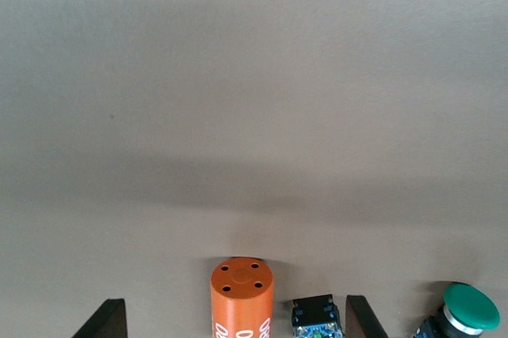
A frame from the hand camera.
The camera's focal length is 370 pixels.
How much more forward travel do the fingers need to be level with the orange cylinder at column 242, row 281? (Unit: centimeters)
9.6 cm from the fingertips.
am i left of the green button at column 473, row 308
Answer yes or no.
Yes.
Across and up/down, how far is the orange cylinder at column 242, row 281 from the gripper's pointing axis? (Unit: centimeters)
You'd move 0.3 cm to the left and 2.9 cm down.
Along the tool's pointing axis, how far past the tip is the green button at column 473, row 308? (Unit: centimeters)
The green button at column 473, row 308: 9.4 cm.
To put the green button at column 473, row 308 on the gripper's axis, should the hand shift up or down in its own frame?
In the gripper's own frame, the vertical direction toward the green button at column 473, row 308 is down.
